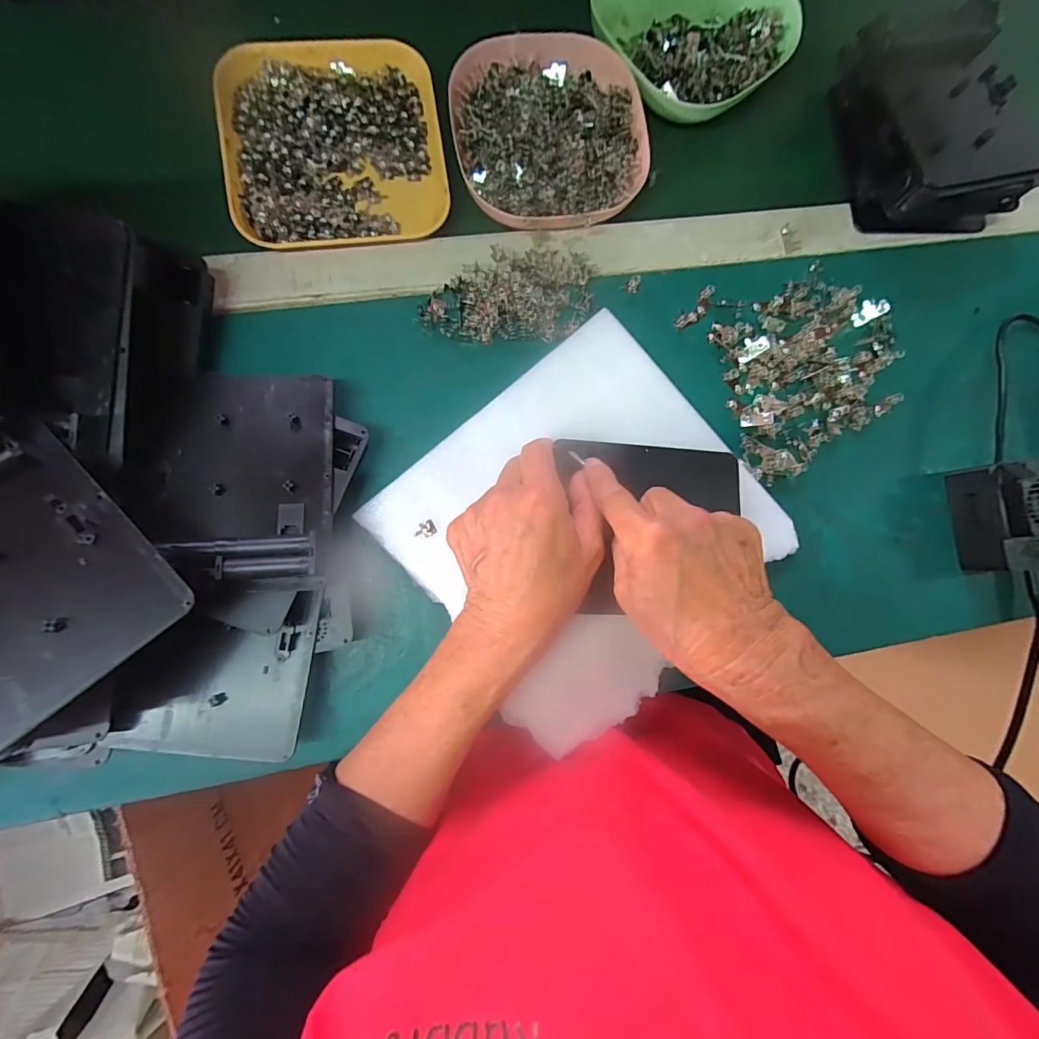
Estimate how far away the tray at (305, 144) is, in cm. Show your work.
Edges: (219, 147), (443, 147)
Actual size ≈ 15.9 cm
Apparent size = 443 − 219 = 224 px
Focal length ≈ 470 px
Distance = focal length × actual size / apparent size = 470 × 15.9 / 224 = 33.4 cm
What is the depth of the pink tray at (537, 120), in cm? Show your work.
Edges: (451, 131), (648, 131)
Actual size ≈ 14.1 cm
Apparent size = 648 − 451 = 197 px
Distance = focal length × actual size / apparent size = 470 × 14.1 / 197 = 33.6 cm
